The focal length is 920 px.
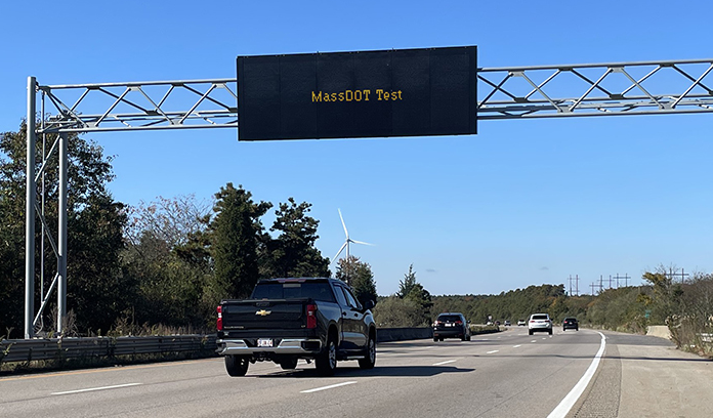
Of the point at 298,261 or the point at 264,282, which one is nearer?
the point at 264,282

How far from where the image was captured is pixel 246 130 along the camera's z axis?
27.2 m

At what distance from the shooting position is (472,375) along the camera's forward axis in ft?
60.7

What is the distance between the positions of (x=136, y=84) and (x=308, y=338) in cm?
1268

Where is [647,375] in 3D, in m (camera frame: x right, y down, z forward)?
(6.09, 3.48, 19.06)

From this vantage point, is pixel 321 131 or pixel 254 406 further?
pixel 321 131

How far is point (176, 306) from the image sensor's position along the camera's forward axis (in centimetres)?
4671

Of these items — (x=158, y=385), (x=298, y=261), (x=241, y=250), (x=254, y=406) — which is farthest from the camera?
(x=298, y=261)

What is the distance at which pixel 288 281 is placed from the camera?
63.5 feet

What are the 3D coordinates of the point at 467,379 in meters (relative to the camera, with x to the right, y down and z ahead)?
(2.08, 3.19, 17.31)

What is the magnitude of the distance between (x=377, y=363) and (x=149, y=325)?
21.6m

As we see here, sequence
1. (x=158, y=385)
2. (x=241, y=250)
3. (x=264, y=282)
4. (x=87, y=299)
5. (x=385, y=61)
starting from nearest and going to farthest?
(x=158, y=385) < (x=264, y=282) < (x=385, y=61) < (x=87, y=299) < (x=241, y=250)

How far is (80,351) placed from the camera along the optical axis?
23.0 m

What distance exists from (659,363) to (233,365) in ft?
39.2

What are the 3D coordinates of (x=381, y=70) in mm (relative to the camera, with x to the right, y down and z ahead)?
(716, -3965, 26284)

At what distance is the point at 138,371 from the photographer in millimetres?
20398

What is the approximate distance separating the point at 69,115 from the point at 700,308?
25.0 meters

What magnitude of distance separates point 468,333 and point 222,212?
17.1 meters

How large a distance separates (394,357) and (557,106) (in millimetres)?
8845

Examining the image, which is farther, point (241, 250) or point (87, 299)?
point (241, 250)

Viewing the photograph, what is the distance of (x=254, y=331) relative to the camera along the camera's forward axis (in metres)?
17.8

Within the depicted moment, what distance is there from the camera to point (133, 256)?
5549 cm

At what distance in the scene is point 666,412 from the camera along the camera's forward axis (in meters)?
11.7
